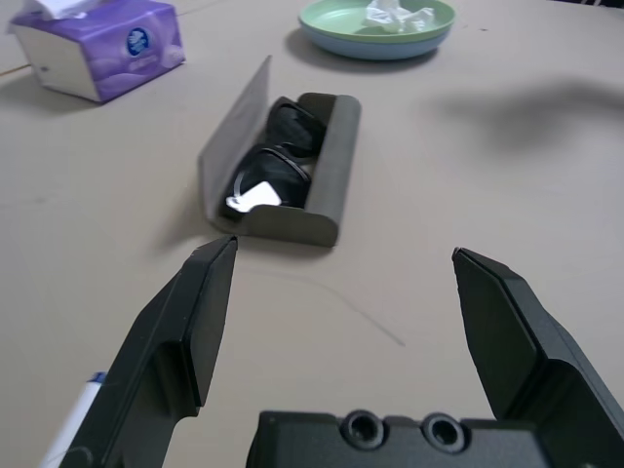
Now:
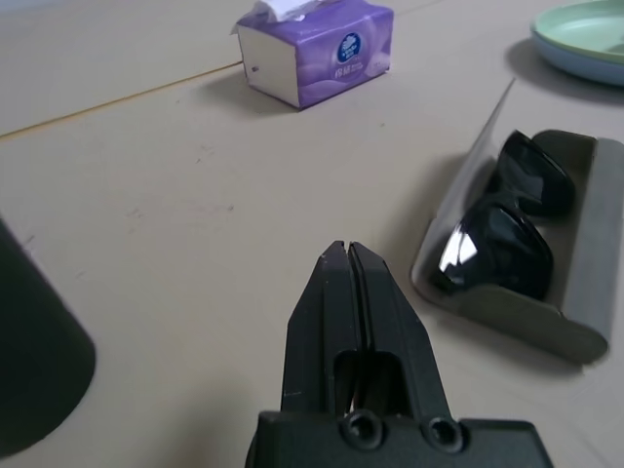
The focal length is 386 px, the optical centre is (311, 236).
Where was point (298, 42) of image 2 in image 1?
[82, 38]
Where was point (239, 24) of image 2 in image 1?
[13, 24]
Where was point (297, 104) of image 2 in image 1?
[98, 99]
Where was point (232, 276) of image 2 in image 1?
[52, 253]
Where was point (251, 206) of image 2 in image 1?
[62, 193]
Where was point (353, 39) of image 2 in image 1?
[140, 34]
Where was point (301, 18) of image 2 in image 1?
[82, 15]
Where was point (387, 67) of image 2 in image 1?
[183, 58]
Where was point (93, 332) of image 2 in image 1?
out of view
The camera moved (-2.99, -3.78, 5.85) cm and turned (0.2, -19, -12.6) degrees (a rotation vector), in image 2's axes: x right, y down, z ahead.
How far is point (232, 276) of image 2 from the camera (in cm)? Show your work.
Match in image 1: (52, 253)
Lens distortion: small
With the camera's turn undone = (52, 253) rotated by (-0.2, 19, 12.6) degrees = (210, 216)
Disparity in y = 216 − 276 = -60 px
Pixels from centre = 216 − 236 = -20 px
Depth = (focal length × move down − pixels from centre × move ahead) / disparity = (386 × (-3.78) − (-20) × 5.85) / (-60) = (-1459.08 − (-117)) / (-60) = -1342.08 / (-60) = 22.4 cm
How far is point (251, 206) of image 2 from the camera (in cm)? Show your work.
Match in image 1: (62, 193)
Lens distortion: small
With the camera's turn undone = (62, 193) rotated by (-0.2, 19, 12.6) degrees = (228, 167)
Disparity in y = 167 − 206 = -39 px
Pixels from centre = 167 − 236 = -69 px
Depth = (focal length × move down − pixels from centre × move ahead) / disparity = (386 × (-3.78) − (-69) × 5.85) / (-39) = (-1459.08 − (-403.65)) / (-39) = -1055.43 / (-39) = 27.1 cm
